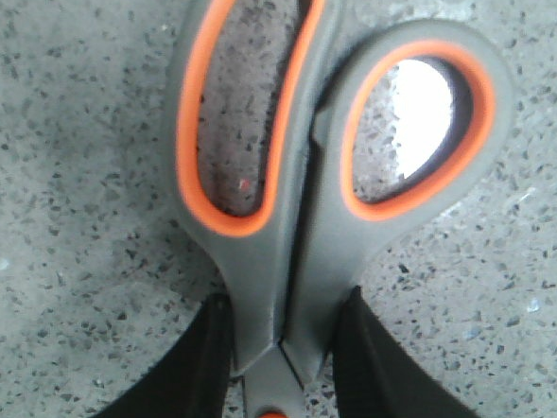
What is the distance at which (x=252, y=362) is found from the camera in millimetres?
118

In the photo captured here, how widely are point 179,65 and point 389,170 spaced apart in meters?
0.06

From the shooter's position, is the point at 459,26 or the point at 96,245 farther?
the point at 96,245

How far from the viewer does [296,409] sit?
0.12m

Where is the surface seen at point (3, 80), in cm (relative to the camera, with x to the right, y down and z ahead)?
(-6.9, -3.2, 11.9)

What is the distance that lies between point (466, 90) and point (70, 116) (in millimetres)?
100

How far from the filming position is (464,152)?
0.362 feet

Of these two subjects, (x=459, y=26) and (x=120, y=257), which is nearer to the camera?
(x=459, y=26)

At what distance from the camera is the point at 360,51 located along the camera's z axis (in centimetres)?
10.6

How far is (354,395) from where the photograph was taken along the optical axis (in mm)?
92

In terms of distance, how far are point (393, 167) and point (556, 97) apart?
42 mm

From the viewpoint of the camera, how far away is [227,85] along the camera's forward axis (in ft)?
0.38

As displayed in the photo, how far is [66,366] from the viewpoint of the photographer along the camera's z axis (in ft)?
0.44

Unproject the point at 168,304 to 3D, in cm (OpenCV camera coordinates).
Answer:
(-3.0, 2.6, 13.0)

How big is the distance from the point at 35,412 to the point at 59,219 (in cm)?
5.8

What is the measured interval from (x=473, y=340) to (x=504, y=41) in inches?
3.06

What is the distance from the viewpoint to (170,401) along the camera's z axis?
7.2cm

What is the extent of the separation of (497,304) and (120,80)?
11.4cm

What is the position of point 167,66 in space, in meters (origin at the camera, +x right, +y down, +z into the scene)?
(-0.028, -0.036, 0.117)

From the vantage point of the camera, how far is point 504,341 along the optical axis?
12.7 centimetres
